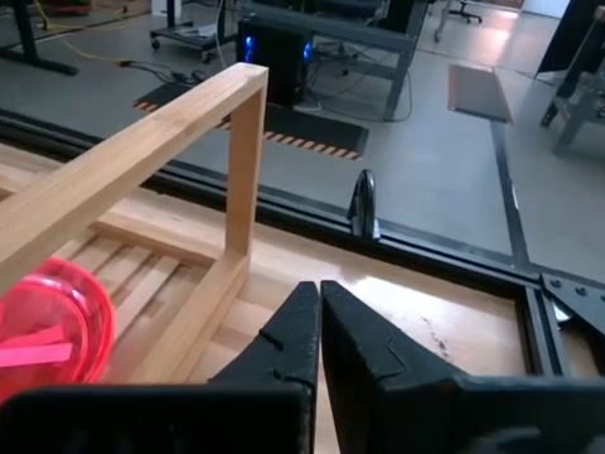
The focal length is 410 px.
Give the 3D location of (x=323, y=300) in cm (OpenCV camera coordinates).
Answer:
(0.5, 1.7, 9.3)

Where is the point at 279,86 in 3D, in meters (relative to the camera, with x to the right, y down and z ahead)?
(-0.169, -0.993, 2.901)

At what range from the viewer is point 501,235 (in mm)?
2021

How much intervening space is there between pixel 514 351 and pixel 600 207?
2.593 metres

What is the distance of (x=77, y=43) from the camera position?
335.7 cm

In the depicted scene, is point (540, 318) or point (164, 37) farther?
point (164, 37)

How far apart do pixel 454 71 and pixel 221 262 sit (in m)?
4.416

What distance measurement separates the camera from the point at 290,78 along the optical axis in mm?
2855

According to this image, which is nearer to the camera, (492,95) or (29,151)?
(29,151)

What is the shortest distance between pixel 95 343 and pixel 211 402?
257 mm

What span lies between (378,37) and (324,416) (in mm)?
2993

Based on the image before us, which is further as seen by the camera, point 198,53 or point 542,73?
point 542,73

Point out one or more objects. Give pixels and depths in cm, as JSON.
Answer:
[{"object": "pink plate", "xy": [9, 341], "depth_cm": 24.5}]

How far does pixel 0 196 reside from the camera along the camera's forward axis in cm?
36.2

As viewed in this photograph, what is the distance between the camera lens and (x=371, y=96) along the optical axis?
3.297m

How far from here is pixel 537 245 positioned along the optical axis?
6.548 feet

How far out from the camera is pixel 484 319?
34.1cm

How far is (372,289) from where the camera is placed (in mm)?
349
